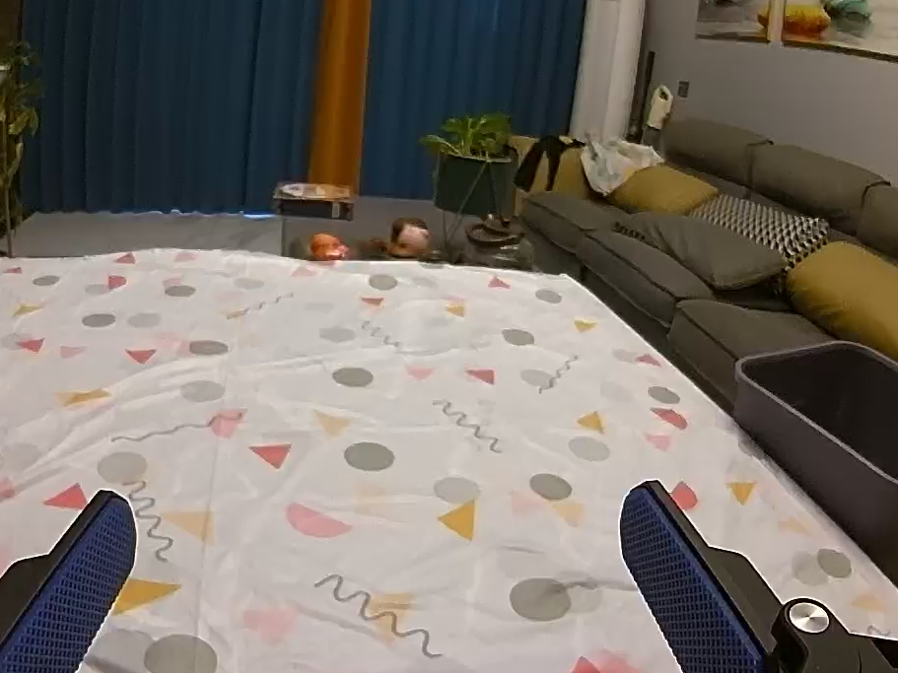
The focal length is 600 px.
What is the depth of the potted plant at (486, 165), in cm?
152.9
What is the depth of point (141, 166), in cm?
307.5
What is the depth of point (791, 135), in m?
2.116
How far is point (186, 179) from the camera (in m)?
3.159
